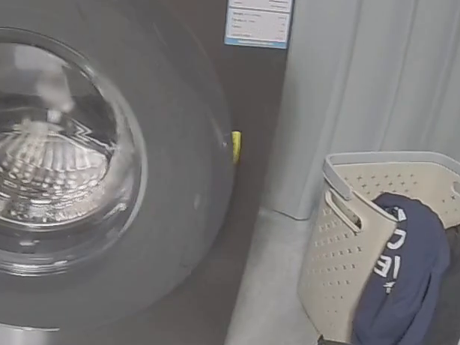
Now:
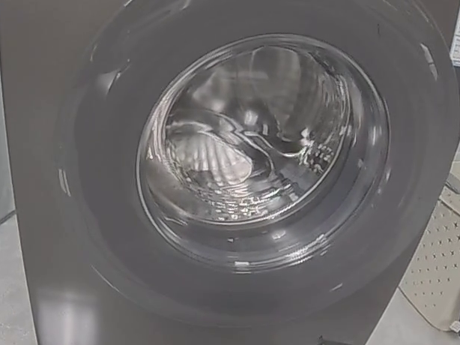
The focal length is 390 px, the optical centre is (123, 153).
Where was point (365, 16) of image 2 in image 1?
out of view
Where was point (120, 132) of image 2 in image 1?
out of view
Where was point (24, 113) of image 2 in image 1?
out of view
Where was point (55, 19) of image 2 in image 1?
out of view
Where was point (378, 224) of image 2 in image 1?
[155, 233]
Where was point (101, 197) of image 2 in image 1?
out of view
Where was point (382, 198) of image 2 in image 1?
[153, 204]
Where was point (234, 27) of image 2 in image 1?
out of view
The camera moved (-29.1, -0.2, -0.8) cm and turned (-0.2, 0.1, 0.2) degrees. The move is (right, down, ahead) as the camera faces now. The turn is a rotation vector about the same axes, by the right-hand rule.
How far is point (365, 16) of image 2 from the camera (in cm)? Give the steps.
Match in image 1: out of view, so can't triangulate
Estimated depth ≈ 33.3 cm
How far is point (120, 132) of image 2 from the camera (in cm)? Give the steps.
Match in image 1: out of view, so can't triangulate
Estimated depth ≈ 40.1 cm
